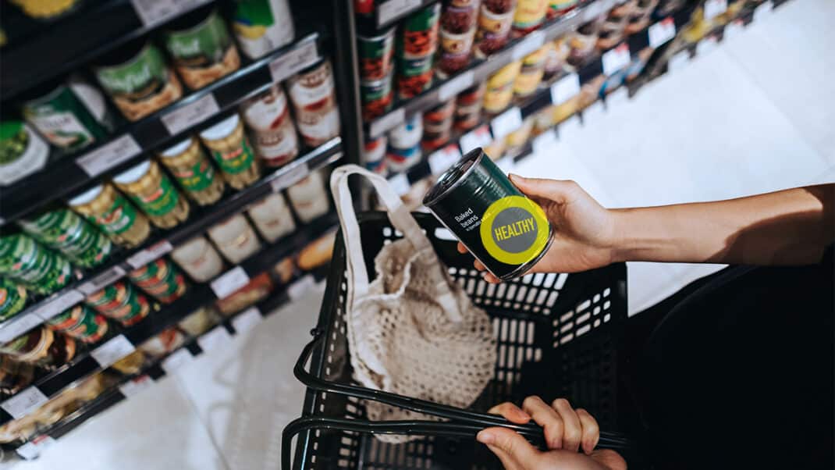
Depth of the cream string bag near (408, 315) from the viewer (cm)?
90.3 cm

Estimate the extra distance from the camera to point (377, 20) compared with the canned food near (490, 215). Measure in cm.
12.8 cm

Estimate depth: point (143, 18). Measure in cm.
62.7 cm

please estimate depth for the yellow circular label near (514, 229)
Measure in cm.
69.8 cm

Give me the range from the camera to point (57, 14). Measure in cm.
60.1 cm

